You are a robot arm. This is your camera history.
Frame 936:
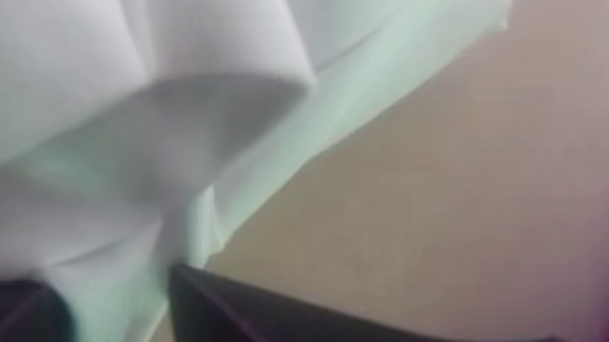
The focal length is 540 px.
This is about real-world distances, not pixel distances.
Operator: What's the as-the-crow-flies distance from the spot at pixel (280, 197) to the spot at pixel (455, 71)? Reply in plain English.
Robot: The spot at pixel (280, 197) and the spot at pixel (455, 71) sit about 7.2 centimetres from each other.
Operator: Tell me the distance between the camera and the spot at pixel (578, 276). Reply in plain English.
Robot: The range from the camera to the spot at pixel (578, 276) is 20.5 centimetres.
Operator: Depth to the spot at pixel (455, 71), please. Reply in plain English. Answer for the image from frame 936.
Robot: The range from the camera to the spot at pixel (455, 71) is 16.8 centimetres.
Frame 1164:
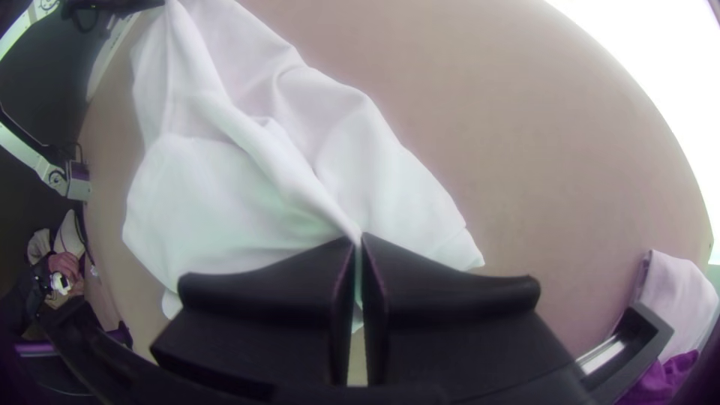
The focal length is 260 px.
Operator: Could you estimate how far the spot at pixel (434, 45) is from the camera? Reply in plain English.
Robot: The camera is separated from the spot at pixel (434, 45) by 18.2 centimetres.
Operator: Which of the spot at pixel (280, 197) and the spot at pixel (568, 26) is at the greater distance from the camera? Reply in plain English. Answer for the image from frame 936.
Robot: As for the spot at pixel (280, 197) and the spot at pixel (568, 26), the farther away is the spot at pixel (568, 26).
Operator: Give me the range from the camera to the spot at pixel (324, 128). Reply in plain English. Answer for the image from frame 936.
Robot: The spot at pixel (324, 128) is at a depth of 14.0 centimetres.
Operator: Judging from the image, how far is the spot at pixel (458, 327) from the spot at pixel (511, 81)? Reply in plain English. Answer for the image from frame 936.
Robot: The spot at pixel (458, 327) and the spot at pixel (511, 81) sit about 8.4 centimetres from each other.
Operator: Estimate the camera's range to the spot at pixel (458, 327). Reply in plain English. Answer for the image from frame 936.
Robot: The spot at pixel (458, 327) lies at roughly 17.2 centimetres from the camera.
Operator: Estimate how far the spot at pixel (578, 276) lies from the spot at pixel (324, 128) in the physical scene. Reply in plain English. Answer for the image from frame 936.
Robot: Straight-line distance, the spot at pixel (324, 128) to the spot at pixel (578, 276): 14.1 centimetres.
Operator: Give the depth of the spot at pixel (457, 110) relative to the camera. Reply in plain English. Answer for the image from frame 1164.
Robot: The depth of the spot at pixel (457, 110) is 17.1 centimetres.
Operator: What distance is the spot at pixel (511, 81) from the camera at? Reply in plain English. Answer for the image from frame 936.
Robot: The estimated depth of the spot at pixel (511, 81) from the camera is 18.1 centimetres.
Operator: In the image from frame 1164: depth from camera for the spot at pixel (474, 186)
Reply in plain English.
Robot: Seen from the camera, the spot at pixel (474, 186) lies at a depth of 16.1 centimetres.
